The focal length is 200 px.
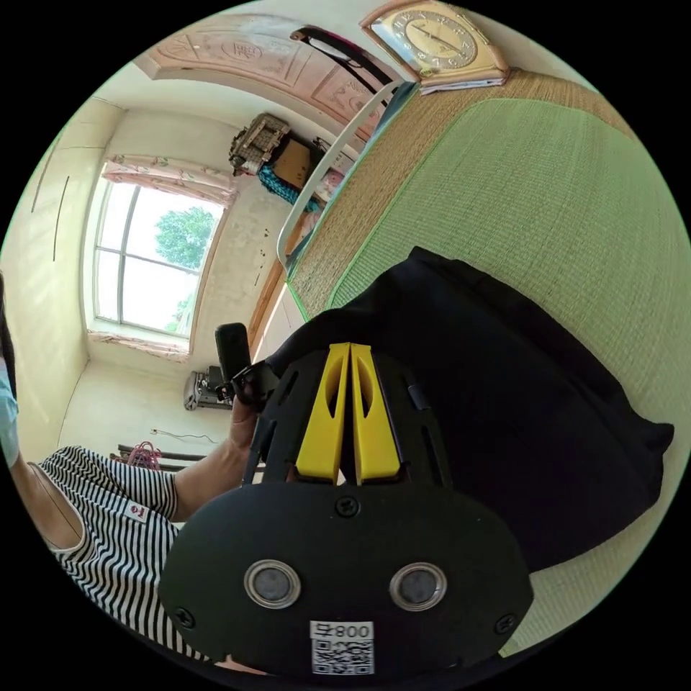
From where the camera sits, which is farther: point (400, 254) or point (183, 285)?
point (183, 285)

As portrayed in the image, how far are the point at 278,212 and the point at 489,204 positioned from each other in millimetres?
2971

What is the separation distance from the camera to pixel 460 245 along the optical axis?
24.6 cm

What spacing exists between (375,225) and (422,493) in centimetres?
47.6

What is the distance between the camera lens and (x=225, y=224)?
83.21 inches

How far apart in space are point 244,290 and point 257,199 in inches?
53.36

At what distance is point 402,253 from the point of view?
1.068 feet

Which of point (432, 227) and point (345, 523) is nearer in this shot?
point (345, 523)

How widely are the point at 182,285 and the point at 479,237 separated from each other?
3.710m

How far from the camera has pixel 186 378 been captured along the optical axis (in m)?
3.127

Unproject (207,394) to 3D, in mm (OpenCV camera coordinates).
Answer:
(-2506, 760, 3034)

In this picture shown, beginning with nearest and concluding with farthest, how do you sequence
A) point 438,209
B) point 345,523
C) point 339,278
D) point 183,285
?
point 345,523 → point 438,209 → point 339,278 → point 183,285

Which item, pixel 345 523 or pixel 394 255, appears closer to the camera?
pixel 345 523

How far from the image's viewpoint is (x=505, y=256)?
7.68 inches

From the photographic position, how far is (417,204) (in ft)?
1.036

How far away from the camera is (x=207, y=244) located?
224.6 centimetres

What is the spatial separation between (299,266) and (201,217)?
272.8 cm

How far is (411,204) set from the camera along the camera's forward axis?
328 millimetres

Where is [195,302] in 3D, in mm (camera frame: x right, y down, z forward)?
(-2388, -763, 2564)

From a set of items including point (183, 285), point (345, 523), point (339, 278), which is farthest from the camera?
point (183, 285)

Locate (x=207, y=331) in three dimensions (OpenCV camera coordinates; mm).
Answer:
(-2362, -340, 2896)

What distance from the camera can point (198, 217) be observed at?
194.6 cm

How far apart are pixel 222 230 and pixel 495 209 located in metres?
3.100
